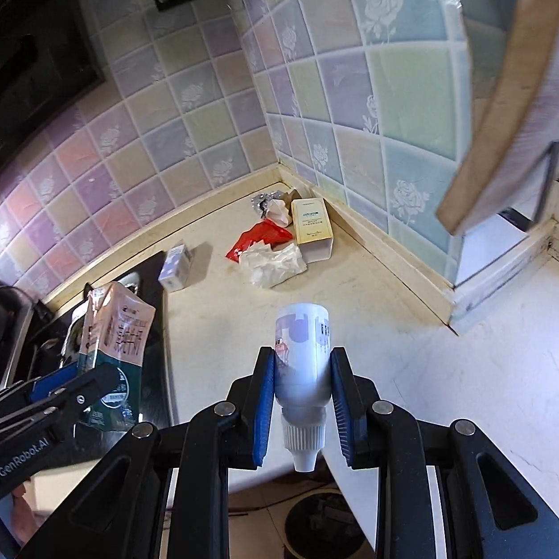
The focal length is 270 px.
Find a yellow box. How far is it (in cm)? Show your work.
Location: (312, 226)
Edge pixels: (295, 232), (330, 226)
Span in the image = √((330 − 295)² + (232 − 226)²) = 36 px
Actual span ≈ 4.7 cm
Distance = focal length × actual span / span in the image = 270 × 4.7 / 36 = 35.2 cm
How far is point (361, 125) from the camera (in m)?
0.248
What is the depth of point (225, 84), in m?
0.431
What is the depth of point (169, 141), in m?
0.462
